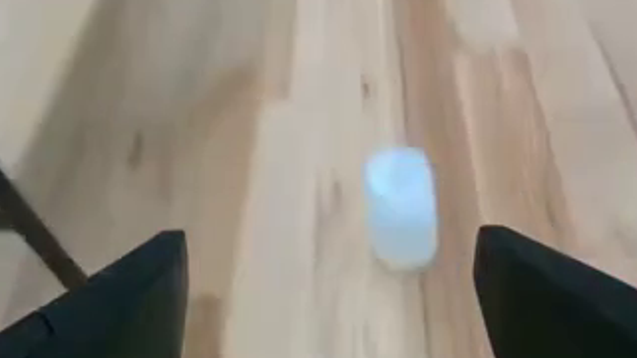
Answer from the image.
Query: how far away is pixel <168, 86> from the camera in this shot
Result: 466 mm, roughly.
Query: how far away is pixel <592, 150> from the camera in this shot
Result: 362 mm, roughly.
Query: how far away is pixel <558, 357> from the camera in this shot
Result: 85 mm, roughly.
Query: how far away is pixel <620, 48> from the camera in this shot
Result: 409 mm, roughly.
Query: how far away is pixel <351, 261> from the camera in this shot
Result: 340 mm, roughly.
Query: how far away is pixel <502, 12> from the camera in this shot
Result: 452 mm, roughly.
